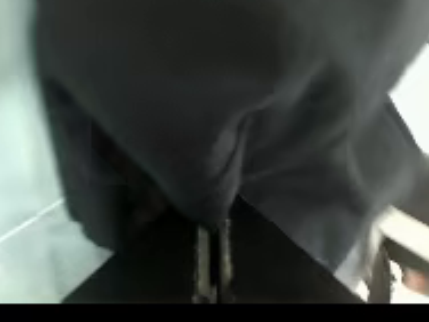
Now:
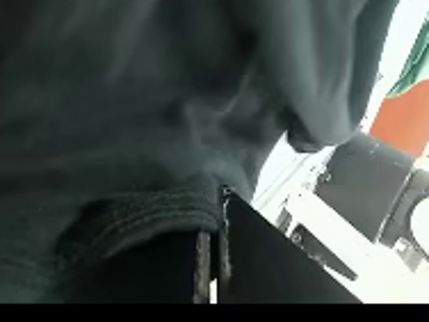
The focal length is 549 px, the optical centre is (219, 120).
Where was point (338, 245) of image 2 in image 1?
[415, 246]
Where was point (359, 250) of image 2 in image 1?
out of view
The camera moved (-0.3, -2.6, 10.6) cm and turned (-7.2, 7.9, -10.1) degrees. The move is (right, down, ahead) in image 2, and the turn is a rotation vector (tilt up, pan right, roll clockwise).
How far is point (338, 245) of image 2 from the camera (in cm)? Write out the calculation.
Same point in image 1: (415, 246)
Lens distortion: small
With the camera's turn undone = (415, 246) rotated by (7.2, -7.9, 10.1) degrees = (313, 196)
Shift in y = 196 - 245 = -49 px
Pixels from centre = 196 - 120 = 76 px
Depth = (focal length × move down - pixels from centre × move ahead) / shift = (549 × (-2.6) - 76 × 10.6) / (-49) = (-1427.4 - 805.6) / (-49) = -2233 / (-49) = 45.6 cm
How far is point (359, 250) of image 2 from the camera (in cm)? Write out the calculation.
Same point in image 1: out of view, so can't triangulate
Depth by eye ≈ 45.4 cm
